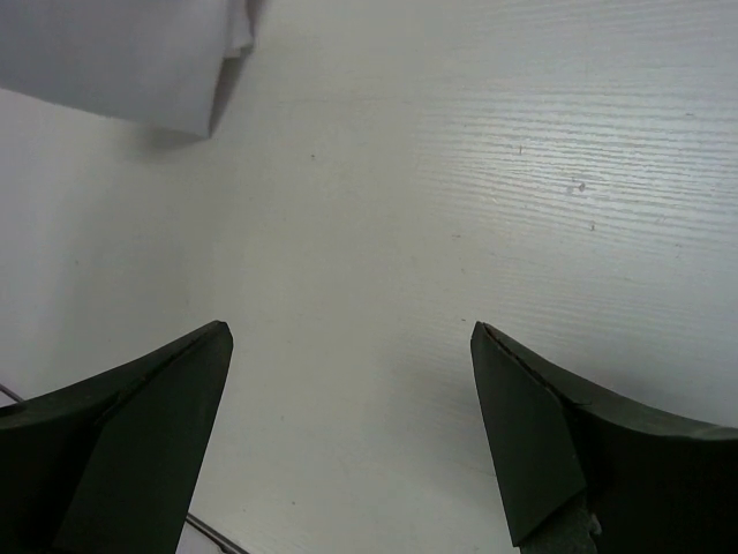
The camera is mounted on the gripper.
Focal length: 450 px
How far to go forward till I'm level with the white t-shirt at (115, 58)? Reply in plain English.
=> Along where the gripper points, the separation between its tips and the white t-shirt at (115, 58) is 240 millimeters.
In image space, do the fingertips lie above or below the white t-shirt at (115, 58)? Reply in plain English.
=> The fingertips appear below the white t-shirt at (115, 58) in the frame.
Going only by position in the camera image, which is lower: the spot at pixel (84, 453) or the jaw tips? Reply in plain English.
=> In the camera image, the spot at pixel (84, 453) appears lower than the jaw tips.
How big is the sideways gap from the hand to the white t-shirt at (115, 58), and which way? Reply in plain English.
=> Measured left/right from the fingertips, the white t-shirt at (115, 58) sits 174 millimeters left.
